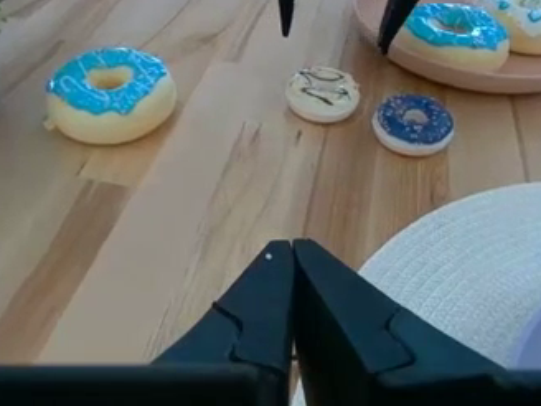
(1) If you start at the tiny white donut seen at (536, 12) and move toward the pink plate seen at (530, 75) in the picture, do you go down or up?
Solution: down
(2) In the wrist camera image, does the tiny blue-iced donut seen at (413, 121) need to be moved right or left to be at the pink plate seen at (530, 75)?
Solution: right
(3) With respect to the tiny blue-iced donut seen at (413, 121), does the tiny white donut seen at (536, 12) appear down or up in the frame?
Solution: up
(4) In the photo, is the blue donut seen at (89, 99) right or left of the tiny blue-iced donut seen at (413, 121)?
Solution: left
